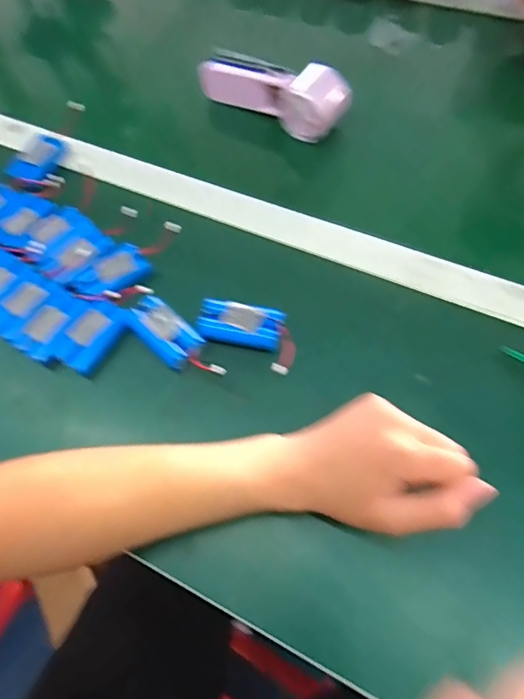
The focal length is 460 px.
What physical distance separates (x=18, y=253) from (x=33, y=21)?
997 millimetres

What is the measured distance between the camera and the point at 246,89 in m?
0.513

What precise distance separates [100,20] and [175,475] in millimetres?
1214

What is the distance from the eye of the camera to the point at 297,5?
688 mm

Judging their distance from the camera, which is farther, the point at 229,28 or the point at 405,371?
the point at 229,28

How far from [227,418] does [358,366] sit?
0.126m

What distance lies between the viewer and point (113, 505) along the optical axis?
0.304 meters

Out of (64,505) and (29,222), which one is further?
(29,222)

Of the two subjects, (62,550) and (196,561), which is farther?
(196,561)

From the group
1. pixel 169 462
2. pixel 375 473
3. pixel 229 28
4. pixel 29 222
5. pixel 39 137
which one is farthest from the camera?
pixel 229 28

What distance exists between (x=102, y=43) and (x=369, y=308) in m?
1.131

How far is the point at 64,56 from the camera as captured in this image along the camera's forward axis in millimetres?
1162

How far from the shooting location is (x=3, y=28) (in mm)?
1090

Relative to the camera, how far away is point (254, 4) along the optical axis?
71.2 cm

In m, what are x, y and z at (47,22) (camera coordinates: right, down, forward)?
(-0.511, -0.777, 1.098)

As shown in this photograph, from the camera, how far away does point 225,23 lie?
74.5 centimetres

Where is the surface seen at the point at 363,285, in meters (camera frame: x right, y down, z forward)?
(0.091, -0.057, 0.412)

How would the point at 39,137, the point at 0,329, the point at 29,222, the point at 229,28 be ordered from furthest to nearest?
1. the point at 229,28
2. the point at 39,137
3. the point at 29,222
4. the point at 0,329

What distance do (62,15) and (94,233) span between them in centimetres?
97.3

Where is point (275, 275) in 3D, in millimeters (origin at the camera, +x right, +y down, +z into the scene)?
(12, -68, 423)

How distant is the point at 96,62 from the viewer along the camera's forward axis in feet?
3.826

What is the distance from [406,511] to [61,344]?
29.7 centimetres

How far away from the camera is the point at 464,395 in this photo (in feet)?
1.318
